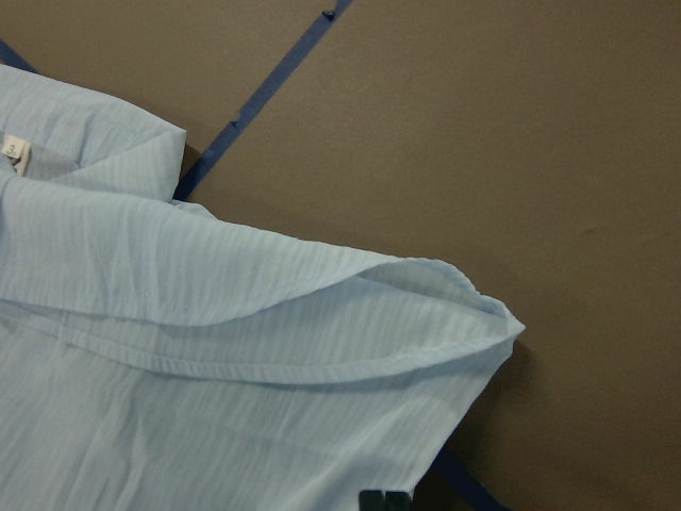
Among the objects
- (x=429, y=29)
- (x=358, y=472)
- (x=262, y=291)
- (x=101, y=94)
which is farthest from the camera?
(x=101, y=94)

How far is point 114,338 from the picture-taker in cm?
23.0

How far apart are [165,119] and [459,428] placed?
21.3 centimetres

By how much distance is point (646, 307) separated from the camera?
185 mm

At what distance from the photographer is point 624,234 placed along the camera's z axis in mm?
193

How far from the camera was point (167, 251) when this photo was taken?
21.7 cm

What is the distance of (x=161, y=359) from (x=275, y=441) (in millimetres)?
64

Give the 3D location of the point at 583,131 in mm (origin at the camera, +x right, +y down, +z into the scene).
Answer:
(102, -52, 207)

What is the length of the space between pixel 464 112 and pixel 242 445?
0.573ft

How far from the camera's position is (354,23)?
0.250m

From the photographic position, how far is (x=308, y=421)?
0.661 ft

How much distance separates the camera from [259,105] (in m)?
0.252

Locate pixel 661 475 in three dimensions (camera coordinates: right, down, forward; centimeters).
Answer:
(11.2, 7.8, 17.1)

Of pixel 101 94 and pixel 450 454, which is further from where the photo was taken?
pixel 101 94

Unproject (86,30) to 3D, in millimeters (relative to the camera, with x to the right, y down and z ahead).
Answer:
(-156, -137, 300)

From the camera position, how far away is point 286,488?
0.197 metres

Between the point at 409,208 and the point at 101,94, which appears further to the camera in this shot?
the point at 101,94

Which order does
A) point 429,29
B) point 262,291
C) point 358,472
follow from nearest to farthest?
point 358,472 < point 262,291 < point 429,29

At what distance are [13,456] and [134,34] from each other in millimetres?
235

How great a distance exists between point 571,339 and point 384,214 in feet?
0.300

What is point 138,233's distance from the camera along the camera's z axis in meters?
0.222

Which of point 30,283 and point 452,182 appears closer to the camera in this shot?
point 452,182

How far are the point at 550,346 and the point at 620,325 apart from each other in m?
0.027
